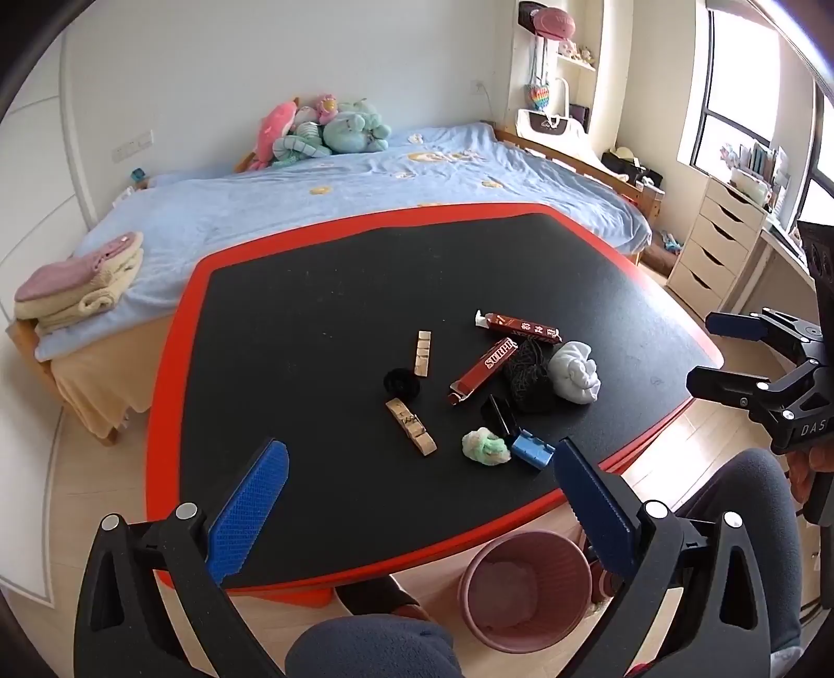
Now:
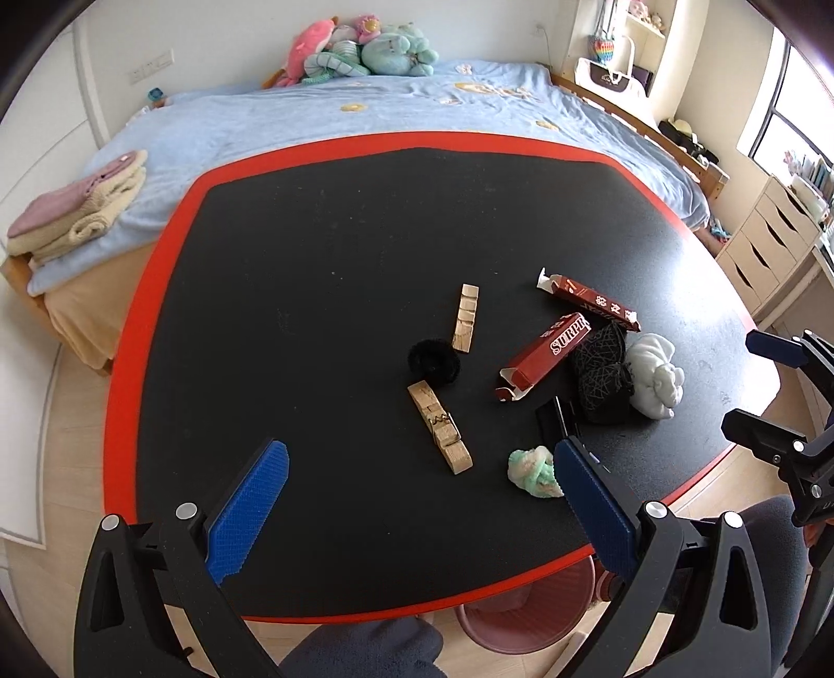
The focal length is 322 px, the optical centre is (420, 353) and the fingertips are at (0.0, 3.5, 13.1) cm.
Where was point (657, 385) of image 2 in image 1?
[571, 374]
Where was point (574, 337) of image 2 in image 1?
[503, 354]
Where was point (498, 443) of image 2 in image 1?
[455, 432]
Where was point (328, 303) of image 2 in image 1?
[322, 353]
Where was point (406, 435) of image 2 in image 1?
[386, 437]
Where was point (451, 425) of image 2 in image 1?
[418, 422]
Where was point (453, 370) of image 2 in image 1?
[415, 388]
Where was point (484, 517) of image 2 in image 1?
[449, 483]
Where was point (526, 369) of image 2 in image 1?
[468, 380]
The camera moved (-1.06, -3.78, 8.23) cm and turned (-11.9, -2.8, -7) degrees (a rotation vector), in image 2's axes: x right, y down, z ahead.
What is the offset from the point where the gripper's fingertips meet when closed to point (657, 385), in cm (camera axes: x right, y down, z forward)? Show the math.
Same point in image 1: (571, 374)
Lens distortion: too large to triangulate
Depth by eye ≈ 16.6 cm
Right of the camera ≈ 15.2 cm
Down from the camera ≈ 2.1 cm
Offset = (right, down, depth) - fingertips = (15.2, 2.1, 16.6) - (0.0, 3.5, 13.1) = (15.2, -1.4, 3.5) cm
Would closing now pinch that exact spot? no
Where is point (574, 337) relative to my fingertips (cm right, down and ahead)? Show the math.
Same point in image 1: (503, 354)
Lens distortion: too large to triangulate
Depth by eye ≈ 20.3 cm
Right of the camera ≈ 10.5 cm
Down from the camera ≈ -1.1 cm
Offset = (right, down, depth) - fingertips = (10.5, -1.1, 20.3) - (0.0, 3.5, 13.1) = (10.5, -4.6, 7.2) cm
Would closing now pinch that exact spot? no
